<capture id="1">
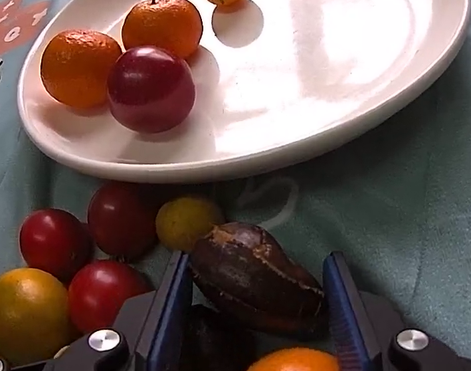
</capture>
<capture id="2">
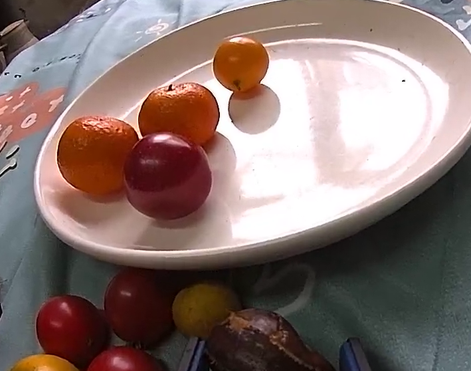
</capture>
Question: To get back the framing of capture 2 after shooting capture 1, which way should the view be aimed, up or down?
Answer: Up.

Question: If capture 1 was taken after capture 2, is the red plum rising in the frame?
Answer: Yes.

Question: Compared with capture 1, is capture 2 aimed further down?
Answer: No.

